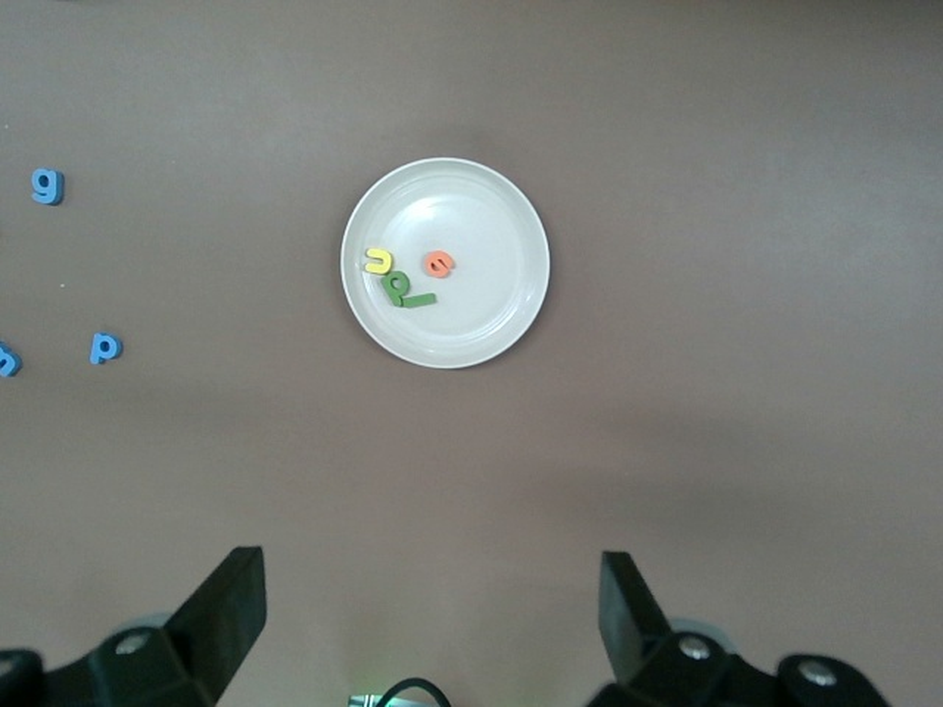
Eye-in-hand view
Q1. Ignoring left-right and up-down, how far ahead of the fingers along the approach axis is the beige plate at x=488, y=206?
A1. The axial distance from the jaws to the beige plate is 404 mm.

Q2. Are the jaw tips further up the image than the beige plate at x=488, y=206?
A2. No.

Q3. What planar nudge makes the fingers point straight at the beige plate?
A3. The planar move that aligns the end effector with the beige plate is 27 mm right and 157 mm up.

